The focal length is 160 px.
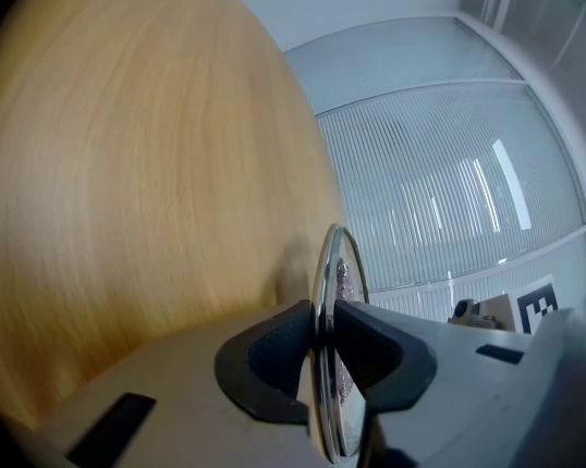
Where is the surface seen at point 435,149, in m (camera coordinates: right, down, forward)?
(0.676, -0.407, 0.557)

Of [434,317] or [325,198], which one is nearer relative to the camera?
[325,198]

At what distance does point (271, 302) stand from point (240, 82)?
24.8 centimetres

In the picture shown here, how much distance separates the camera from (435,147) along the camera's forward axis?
55.6cm

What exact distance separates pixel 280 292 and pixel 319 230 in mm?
189

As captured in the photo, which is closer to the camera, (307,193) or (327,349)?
(327,349)

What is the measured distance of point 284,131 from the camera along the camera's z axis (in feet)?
0.829

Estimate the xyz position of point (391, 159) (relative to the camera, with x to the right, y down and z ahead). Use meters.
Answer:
(0.473, -0.364, 0.662)

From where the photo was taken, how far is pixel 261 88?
7.78 inches

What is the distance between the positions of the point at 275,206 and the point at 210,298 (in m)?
0.121

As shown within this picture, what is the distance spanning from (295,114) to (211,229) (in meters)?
0.350

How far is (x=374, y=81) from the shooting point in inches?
27.49

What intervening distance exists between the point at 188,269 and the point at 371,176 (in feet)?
2.673

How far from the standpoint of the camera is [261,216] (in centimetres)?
16.3

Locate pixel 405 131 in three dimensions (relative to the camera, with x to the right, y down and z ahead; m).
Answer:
(0.562, -0.527, 0.624)

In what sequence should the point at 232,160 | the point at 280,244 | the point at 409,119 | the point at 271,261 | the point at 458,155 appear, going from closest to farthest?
the point at 232,160 → the point at 271,261 → the point at 280,244 → the point at 458,155 → the point at 409,119

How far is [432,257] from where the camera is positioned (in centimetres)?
56.3

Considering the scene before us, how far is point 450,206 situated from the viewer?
52.9cm

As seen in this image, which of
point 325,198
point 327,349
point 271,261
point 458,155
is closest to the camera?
point 327,349

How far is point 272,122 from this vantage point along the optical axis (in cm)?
21.5

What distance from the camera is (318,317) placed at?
9.9 centimetres

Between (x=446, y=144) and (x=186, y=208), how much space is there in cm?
100.3
